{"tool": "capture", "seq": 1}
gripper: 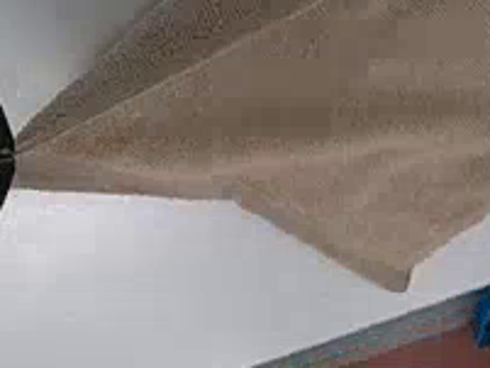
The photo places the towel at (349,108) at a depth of 29.5 centimetres.
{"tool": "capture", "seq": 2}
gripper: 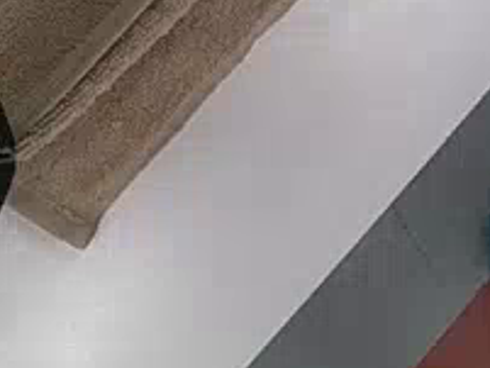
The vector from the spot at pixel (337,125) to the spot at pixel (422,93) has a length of 7.1 centimetres.
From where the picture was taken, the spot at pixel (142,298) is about 30.2 centimetres away.
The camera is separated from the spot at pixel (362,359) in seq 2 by 176.6 centimetres.
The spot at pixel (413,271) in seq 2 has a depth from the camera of 175.7 centimetres.
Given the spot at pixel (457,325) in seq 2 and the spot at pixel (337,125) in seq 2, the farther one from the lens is the spot at pixel (457,325) in seq 2.
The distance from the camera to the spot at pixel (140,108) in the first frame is 26.7 centimetres.
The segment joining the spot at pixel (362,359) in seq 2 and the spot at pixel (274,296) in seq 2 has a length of 153.7 centimetres.
